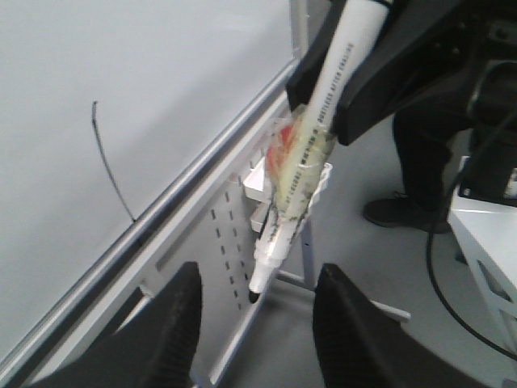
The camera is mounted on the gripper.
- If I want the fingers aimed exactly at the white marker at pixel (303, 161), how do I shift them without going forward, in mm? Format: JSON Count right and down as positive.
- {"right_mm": 18, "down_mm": -23}
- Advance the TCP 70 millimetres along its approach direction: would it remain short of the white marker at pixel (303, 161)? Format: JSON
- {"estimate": false}
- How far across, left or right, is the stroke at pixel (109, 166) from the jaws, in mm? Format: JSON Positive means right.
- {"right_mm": -139}
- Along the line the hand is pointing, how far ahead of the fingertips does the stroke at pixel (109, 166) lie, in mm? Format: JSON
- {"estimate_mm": 267}
